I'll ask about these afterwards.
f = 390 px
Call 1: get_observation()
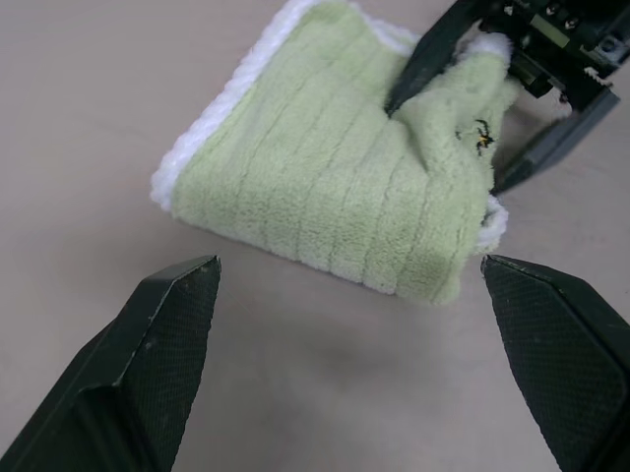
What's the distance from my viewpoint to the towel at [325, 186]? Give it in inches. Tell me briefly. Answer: 5.4 inches.
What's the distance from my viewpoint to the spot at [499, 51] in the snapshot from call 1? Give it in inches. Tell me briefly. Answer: 7.0 inches, roughly.
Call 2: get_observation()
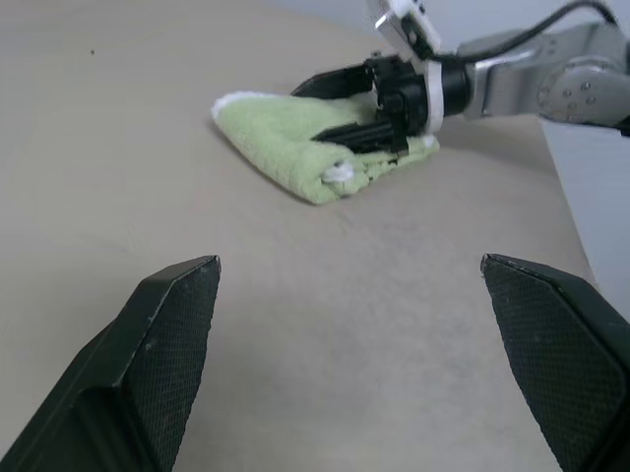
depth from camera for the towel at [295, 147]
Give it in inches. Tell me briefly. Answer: Close to 10.4 inches.
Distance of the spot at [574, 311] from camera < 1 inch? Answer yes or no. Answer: No
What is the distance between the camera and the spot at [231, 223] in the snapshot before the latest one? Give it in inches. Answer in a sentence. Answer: I'd estimate 5.8 inches.
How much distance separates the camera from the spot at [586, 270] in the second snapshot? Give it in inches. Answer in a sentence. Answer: I'd say 10.9 inches.
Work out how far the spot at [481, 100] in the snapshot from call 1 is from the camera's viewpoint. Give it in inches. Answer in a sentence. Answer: The depth is 6.6 inches.
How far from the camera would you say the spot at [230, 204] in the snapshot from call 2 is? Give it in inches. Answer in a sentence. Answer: That's 10.2 inches.
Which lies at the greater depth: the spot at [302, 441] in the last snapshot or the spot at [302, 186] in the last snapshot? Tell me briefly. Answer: Farther: the spot at [302, 186] in the last snapshot
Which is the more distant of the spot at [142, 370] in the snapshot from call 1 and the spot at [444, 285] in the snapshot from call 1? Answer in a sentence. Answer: The spot at [444, 285] in the snapshot from call 1 sits farther back.
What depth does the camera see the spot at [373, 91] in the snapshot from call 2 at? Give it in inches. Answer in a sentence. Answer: I'd say 12.8 inches.
